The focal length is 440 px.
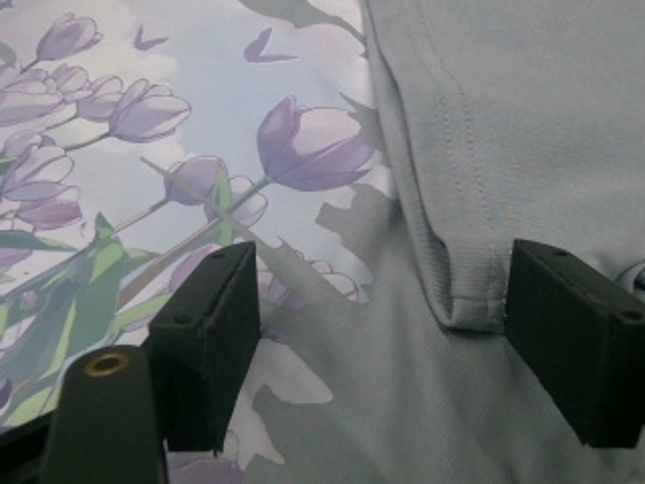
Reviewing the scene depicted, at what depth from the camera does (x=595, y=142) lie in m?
0.107

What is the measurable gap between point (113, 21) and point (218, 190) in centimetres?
8.2

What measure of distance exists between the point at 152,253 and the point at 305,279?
0.152 ft

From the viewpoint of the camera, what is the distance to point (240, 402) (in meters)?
0.086

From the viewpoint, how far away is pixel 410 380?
0.086m

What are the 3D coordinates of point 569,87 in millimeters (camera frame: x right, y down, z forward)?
(72, -45, 123)

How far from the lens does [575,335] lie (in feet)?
0.222

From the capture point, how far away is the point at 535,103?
4.56 inches

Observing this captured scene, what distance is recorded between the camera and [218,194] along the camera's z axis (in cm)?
12.5

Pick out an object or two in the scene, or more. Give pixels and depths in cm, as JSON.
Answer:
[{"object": "shirt", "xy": [569, 103], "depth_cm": 11.7}]

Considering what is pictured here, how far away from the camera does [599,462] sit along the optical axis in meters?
0.079

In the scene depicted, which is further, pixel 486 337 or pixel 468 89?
pixel 468 89

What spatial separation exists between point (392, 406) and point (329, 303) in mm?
24

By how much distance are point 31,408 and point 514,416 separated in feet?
0.337

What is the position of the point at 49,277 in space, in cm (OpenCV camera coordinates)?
(-6.9, 0.9, 11.3)

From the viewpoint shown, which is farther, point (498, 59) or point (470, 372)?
point (498, 59)

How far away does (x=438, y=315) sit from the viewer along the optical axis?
8.9cm
